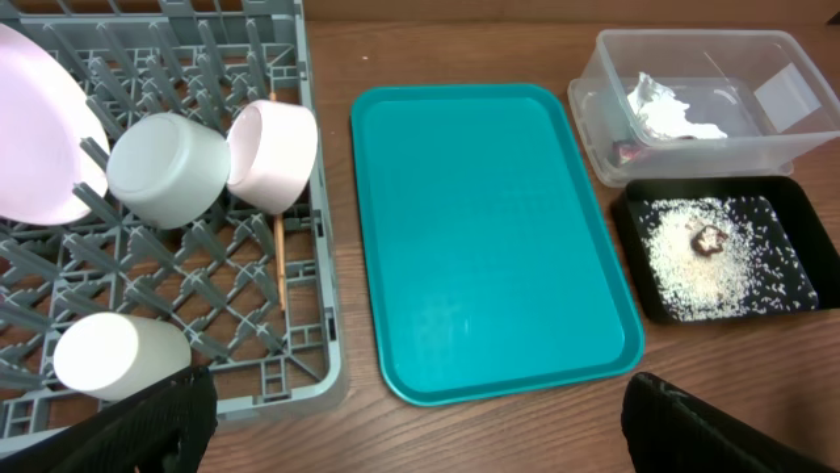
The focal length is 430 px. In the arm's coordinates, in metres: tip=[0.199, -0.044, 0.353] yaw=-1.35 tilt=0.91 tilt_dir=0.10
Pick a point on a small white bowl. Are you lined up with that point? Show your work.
Small white bowl: pixel (272, 137)
Going straight down, the gripper lands at: (362, 426)
Gap right in the picture ≈ -0.103 m
Gap up in the picture ≈ 0.240 m
Picture right, in the arm's axes = (cos(yaw), sin(yaw)) = (cos(-1.35), sin(-1.35)) = (0.219, -0.976)
Picture up, in the arm's axes = (-sin(yaw), cos(yaw)) = (0.976, 0.219)
Move = gap right · picture right + gap up · picture up = -0.103 · (0.219, -0.976) + 0.240 · (0.976, 0.219) = (0.212, 0.153) m
Target = tip + move = (0.199, -0.044) + (0.212, 0.153) = (0.411, 0.109) m
Distance to move = √(0.212² + 0.153²) = 0.261 m
Lined up (within 0.02 m)? 0.261 ≥ 0.02, so no
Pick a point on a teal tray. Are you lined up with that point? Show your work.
Teal tray: pixel (505, 317)
Going straight down, the gripper lands at: (362, 426)
Gap right in the picture ≈ 0.154 m
Gap up in the picture ≈ 0.115 m
Picture right, in the arm's axes = (cos(yaw), sin(yaw)) = (cos(-1.35), sin(-1.35)) = (0.219, -0.976)
Picture up, in the arm's axes = (-sin(yaw), cos(yaw)) = (0.976, 0.219)
Move = gap right · picture right + gap up · picture up = 0.154 · (0.219, -0.976) + 0.115 · (0.976, 0.219) = (0.146, -0.125) m
Target = tip + move = (0.199, -0.044) + (0.146, -0.125) = (0.345, -0.169) m
Distance to move = √(0.146² + (-0.125)²) = 0.192 m
Lined up (within 0.02 m)? 0.192 ≥ 0.02, so no
